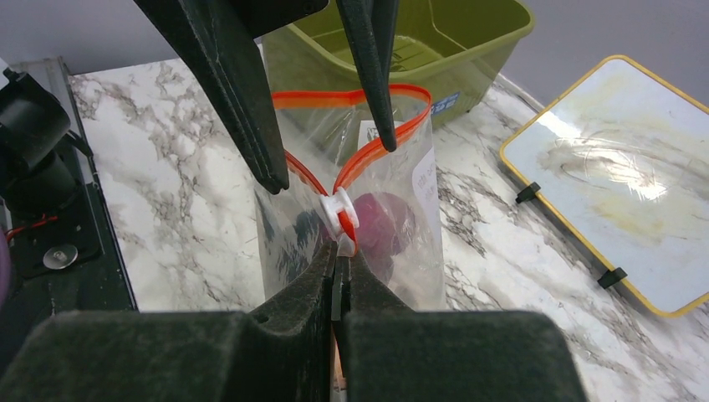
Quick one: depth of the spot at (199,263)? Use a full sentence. The distance from the camera to the spot at (199,263) is 15.7 inches.
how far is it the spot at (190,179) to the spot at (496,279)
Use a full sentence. The estimated distance from the spot at (496,279) to the spot at (190,179) is 16.0 inches.
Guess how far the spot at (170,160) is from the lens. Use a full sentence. The spot at (170,160) appears at a camera distance of 18.8 inches.
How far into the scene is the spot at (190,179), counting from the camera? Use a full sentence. The distance between the lens and the spot at (190,179) is 18.3 inches.
